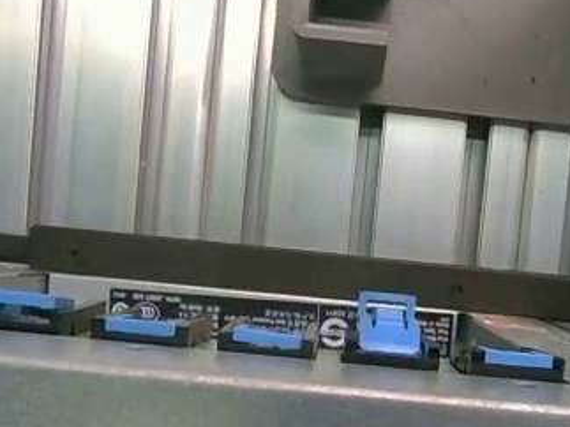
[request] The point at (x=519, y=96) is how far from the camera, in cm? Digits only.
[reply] 25.6
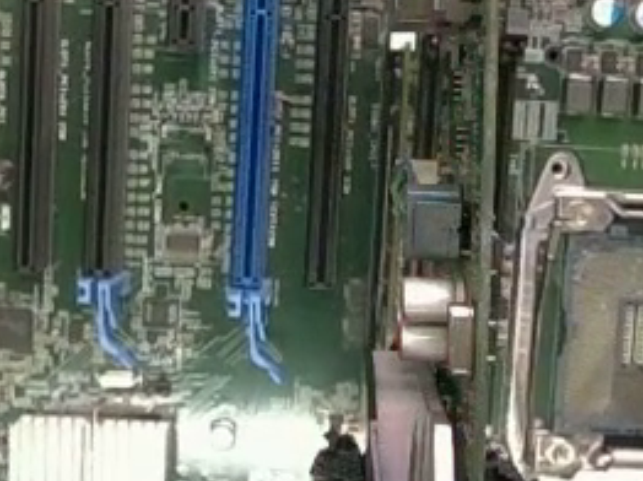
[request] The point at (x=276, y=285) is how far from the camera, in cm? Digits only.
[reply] 28.1
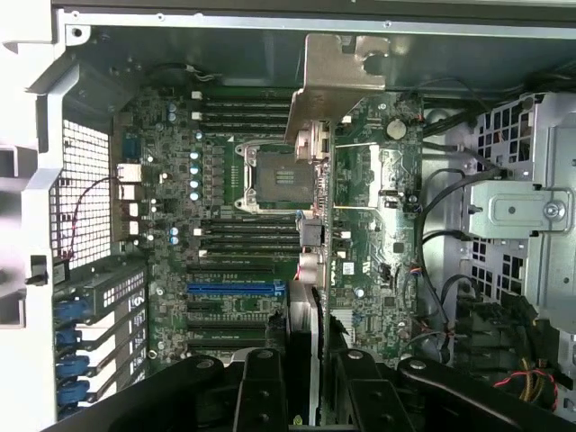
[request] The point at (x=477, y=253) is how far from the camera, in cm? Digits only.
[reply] 37.9
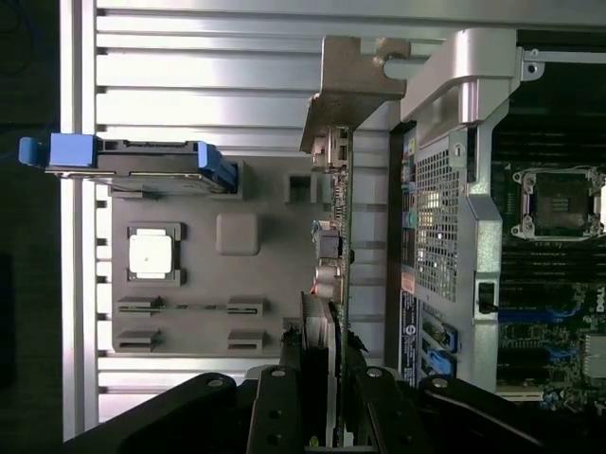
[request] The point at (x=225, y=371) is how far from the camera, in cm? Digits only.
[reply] 40.3
